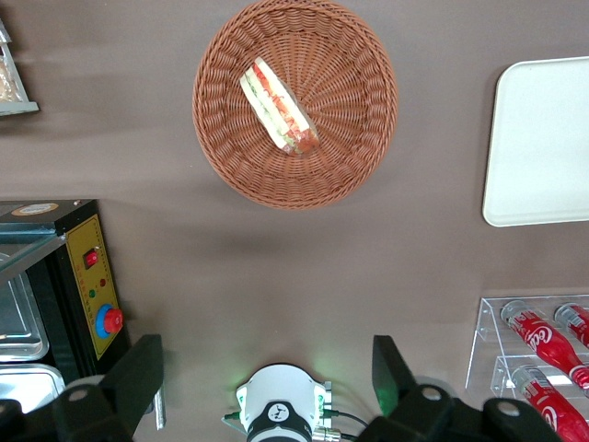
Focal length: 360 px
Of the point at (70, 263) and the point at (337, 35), the point at (70, 263) is higher.
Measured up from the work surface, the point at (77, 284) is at 11 centimetres.
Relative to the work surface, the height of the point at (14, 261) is 20 centimetres.
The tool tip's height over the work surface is 46 centimetres.
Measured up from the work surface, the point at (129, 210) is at 0 centimetres.
